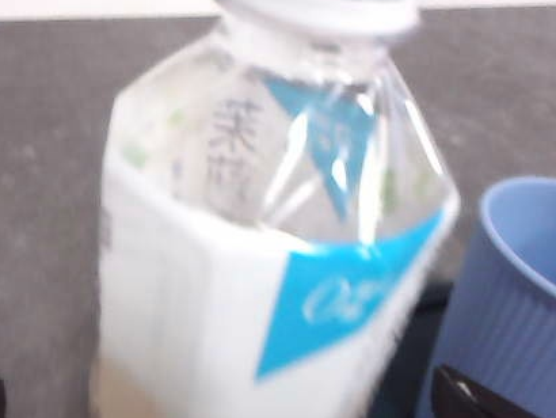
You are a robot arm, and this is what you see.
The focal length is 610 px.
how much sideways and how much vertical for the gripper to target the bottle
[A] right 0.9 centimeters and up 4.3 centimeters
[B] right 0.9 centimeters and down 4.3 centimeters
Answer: A
